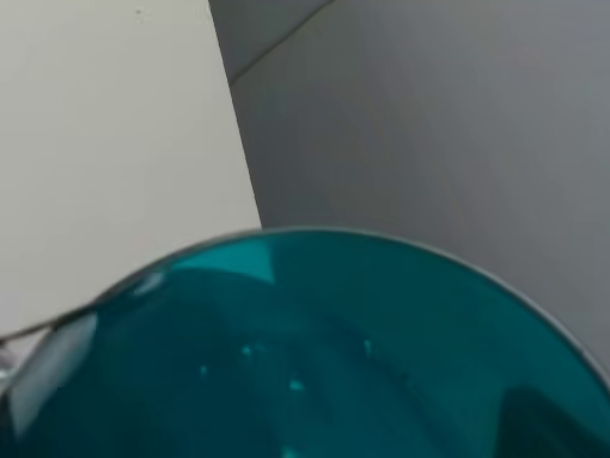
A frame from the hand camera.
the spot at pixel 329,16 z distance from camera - 19.3 in.
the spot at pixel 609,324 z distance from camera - 14.9 in.
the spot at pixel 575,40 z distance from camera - 15.1 in.
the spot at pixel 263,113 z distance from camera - 21.2 in.
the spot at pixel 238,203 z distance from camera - 14.0 in.
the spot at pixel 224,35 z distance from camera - 22.0 in.
